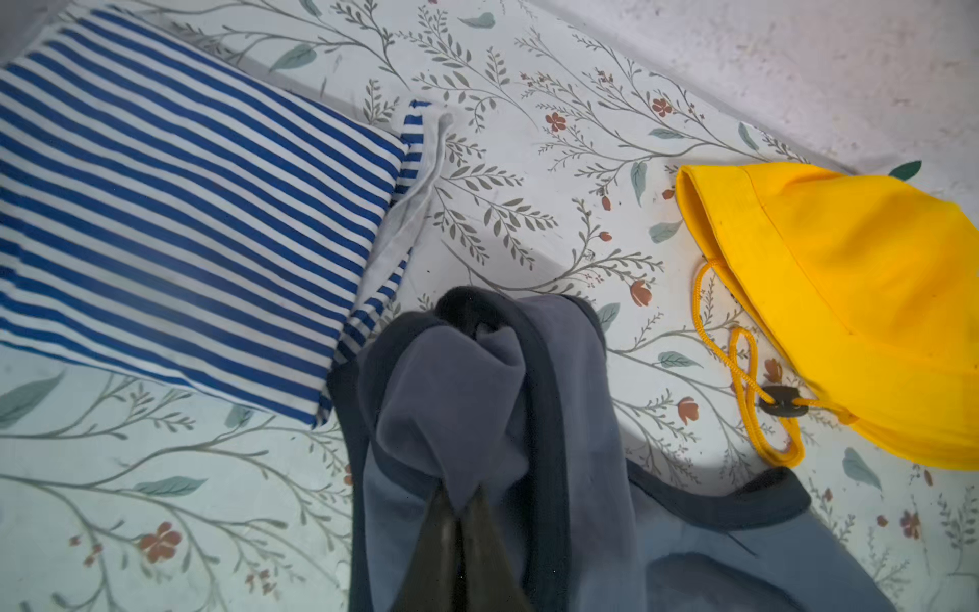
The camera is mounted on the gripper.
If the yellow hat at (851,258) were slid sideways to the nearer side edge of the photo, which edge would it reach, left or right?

right

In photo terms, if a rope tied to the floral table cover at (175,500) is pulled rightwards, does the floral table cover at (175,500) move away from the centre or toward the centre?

toward the centre

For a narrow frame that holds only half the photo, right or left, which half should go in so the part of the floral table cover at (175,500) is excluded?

right

